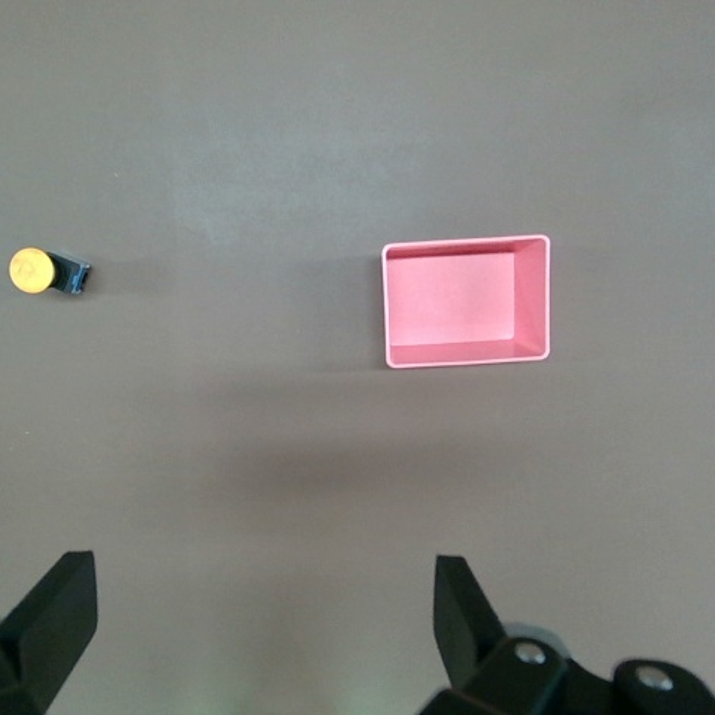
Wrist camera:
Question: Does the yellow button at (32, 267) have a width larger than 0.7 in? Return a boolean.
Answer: true

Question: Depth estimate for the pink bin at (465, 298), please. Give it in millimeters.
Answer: I'd estimate 569 mm.

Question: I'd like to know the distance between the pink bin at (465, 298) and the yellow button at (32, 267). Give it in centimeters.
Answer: They're about 40.1 cm apart.

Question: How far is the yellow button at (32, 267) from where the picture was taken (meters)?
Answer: 0.497 m.

